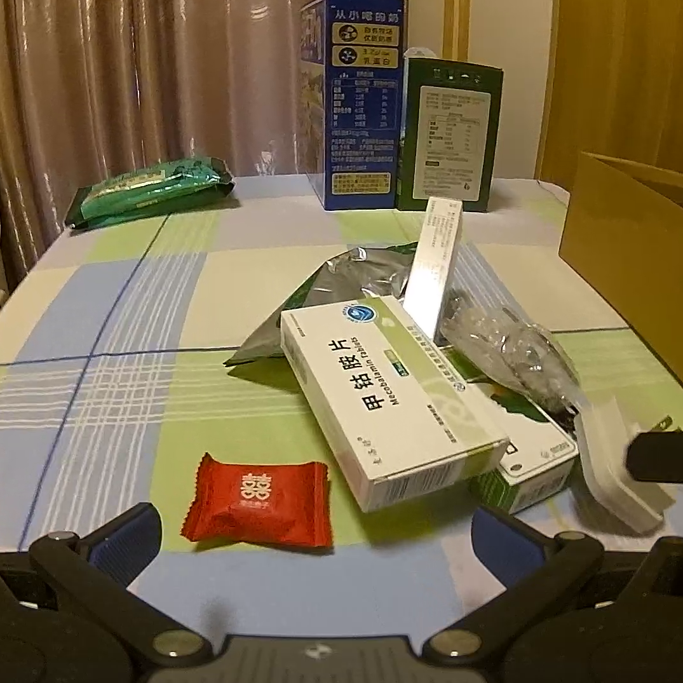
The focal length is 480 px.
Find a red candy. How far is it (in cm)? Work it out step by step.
Position in the image: (256, 504)
Edges: (195, 496), (327, 504)
Size in pixels = √((327 − 195)² + (504 − 496)²) = 132 px
Real size ≈ 6.4 cm
Depth = focal length × real size ÷ size in pixels = 480 × 6.4 ÷ 132 = 23.3 cm
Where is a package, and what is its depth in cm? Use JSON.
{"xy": [351, 33], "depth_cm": 41.5}
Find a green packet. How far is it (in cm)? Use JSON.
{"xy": [164, 189], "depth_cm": 53.8}
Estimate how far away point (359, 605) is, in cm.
19.6
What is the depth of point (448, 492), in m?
0.243
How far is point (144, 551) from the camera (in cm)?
12.7
